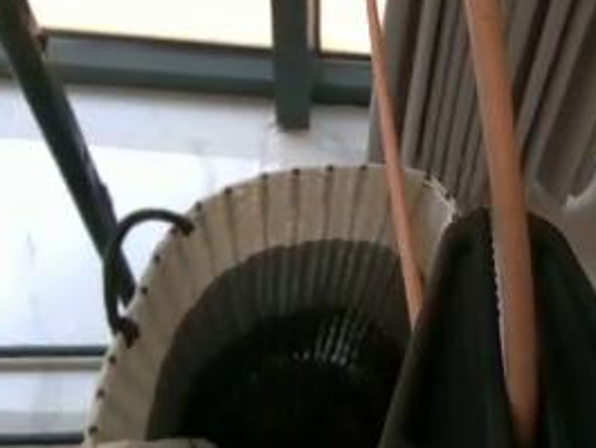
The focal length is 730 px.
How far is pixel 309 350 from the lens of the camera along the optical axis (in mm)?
1018

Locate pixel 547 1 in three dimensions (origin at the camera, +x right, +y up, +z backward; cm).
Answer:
(34.3, 30.9, -96.9)

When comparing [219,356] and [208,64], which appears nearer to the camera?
[219,356]

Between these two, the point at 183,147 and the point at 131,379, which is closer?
the point at 131,379

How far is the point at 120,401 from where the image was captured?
72.9cm

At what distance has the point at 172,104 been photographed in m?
1.379

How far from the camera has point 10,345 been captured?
107.7cm

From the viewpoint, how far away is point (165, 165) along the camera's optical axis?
130.8 cm

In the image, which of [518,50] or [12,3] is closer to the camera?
[12,3]

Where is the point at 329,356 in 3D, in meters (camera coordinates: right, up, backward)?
(0.046, -0.186, -1.024)

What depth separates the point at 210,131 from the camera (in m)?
1.343

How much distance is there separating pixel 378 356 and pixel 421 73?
1.420 feet

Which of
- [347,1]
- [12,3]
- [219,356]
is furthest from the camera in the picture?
[347,1]

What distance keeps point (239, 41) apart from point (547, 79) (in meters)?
0.591

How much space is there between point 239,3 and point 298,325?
66.8 cm

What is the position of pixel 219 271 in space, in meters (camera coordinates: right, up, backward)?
(-0.086, -0.054, -0.864)

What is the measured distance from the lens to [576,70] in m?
1.050

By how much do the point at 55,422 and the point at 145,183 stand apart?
429 millimetres

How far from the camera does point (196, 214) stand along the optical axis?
31.35 inches

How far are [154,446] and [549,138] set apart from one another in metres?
0.806

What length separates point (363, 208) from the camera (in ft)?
2.868

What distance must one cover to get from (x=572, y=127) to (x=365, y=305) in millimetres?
468

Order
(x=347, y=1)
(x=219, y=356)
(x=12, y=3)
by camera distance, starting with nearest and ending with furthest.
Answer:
(x=12, y=3) → (x=219, y=356) → (x=347, y=1)
